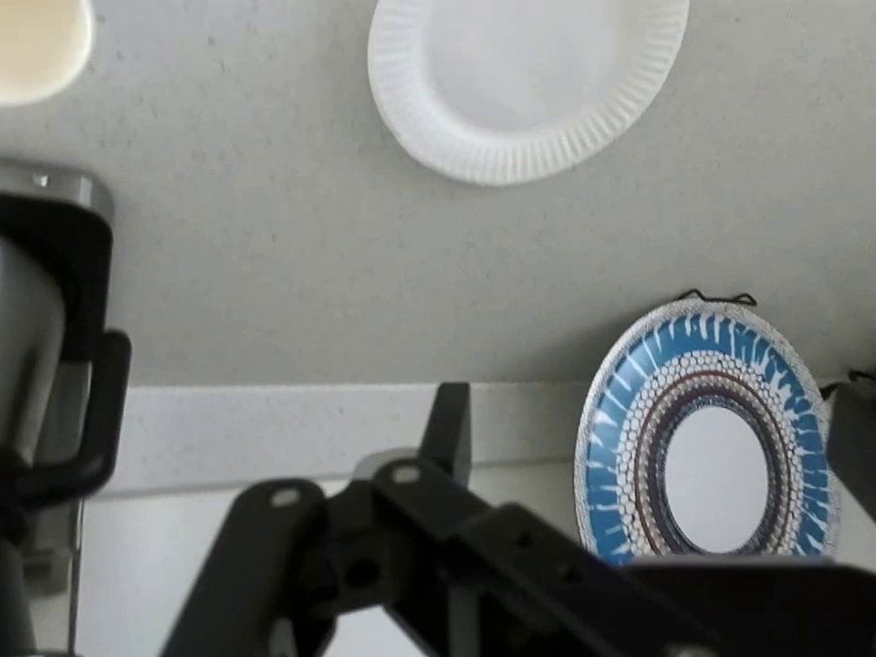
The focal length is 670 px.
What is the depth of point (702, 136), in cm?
58.7
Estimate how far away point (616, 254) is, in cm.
68.5
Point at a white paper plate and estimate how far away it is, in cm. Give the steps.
Position in the image: (512, 80)
Edges: (372, 92), (658, 92)
Size in the image = 658 - 372 = 286 px
Physical size ~ 21.6 cm
Distance from the camera = focal length * physical size / size in the image = 670 * 21.6 / 286 = 50.6 cm
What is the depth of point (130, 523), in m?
0.574
